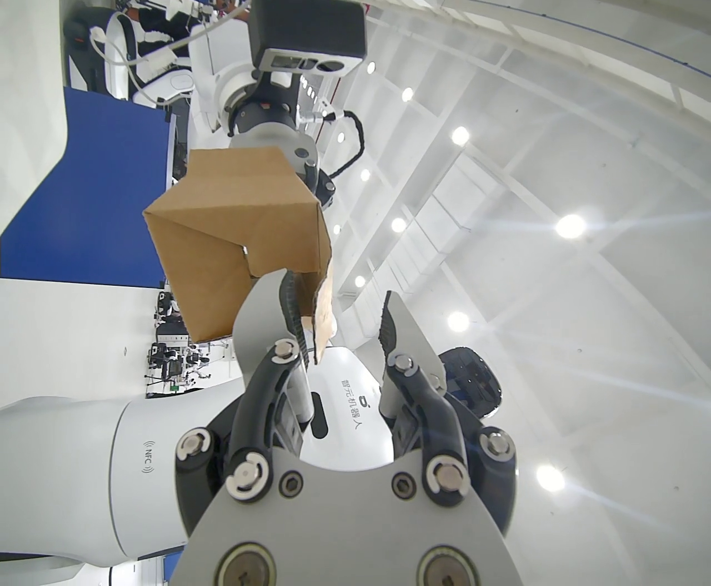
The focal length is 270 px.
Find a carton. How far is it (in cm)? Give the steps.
Pixel: (233, 232)
Endpoints: (160, 260), (330, 253)
Span in pixels = sqrt((330 - 160)^2 + (260 - 253)^2) = 170 px
True span: about 8.6 cm
Depth = focal length * true span / span in pixels = 270 * 8.6 / 170 = 13.7 cm
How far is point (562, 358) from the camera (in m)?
3.883
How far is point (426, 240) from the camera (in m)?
5.596
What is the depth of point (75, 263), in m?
0.877
